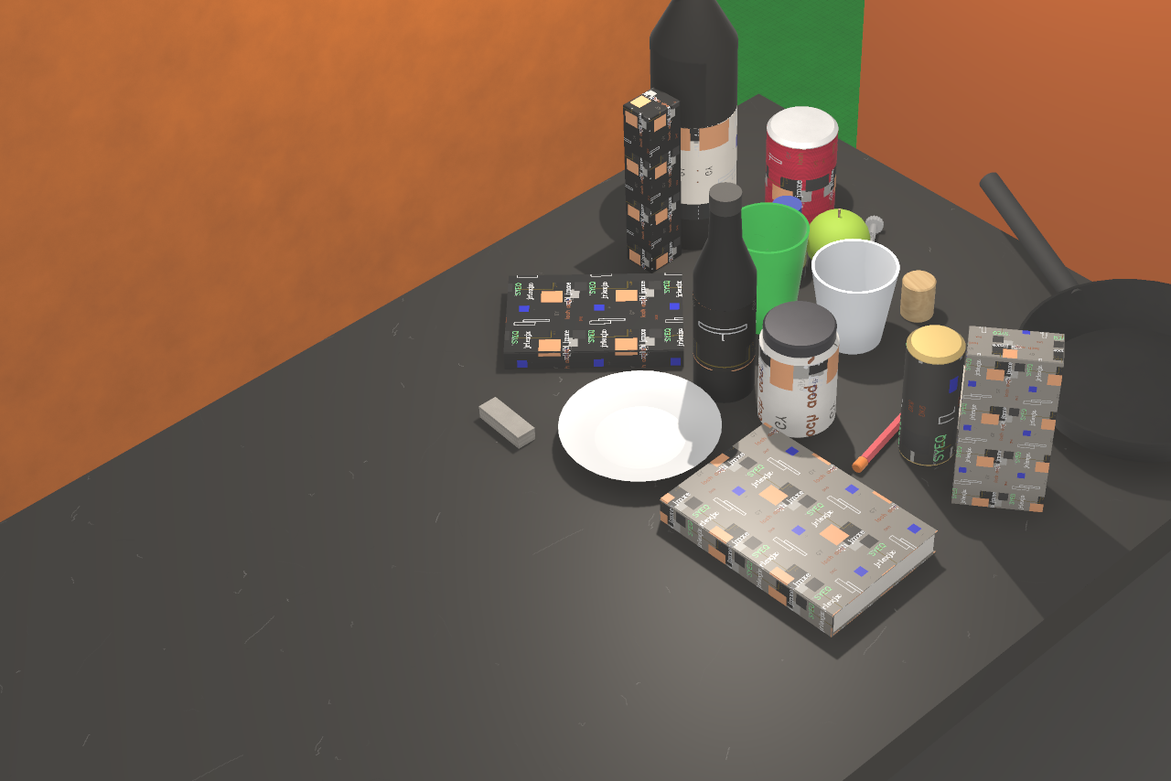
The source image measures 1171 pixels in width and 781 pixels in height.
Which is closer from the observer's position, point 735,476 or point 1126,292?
point 735,476

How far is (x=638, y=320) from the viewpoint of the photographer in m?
2.187

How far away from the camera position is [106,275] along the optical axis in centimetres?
217.2

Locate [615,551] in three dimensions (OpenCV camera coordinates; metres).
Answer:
(0.027, 0.145, 1.980)

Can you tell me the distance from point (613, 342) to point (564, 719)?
0.461 metres

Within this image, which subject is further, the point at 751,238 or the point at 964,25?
the point at 964,25

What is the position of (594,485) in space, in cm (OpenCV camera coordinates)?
(0.8, 8.8, 204.5)

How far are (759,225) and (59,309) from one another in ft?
2.280

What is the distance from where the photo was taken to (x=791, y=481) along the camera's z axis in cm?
200.0

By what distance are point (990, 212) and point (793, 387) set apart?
665 mm

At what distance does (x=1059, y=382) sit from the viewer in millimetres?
1892

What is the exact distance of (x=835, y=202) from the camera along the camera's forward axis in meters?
2.356

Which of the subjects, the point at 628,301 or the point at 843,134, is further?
the point at 843,134

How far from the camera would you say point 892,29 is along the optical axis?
2.575 m

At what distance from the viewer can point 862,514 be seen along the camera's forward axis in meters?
1.966

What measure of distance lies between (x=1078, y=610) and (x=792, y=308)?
0.567 metres

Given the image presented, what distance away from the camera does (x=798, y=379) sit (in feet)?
6.647

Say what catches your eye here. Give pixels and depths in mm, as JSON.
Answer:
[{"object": "book", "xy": [799, 528], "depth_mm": 1956}, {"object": "can", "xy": [931, 394], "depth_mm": 1984}]
